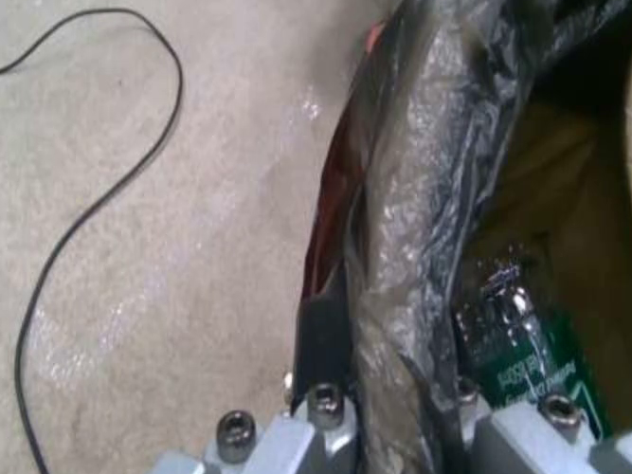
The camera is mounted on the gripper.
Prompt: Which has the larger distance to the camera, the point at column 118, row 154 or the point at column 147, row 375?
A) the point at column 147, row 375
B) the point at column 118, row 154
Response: B

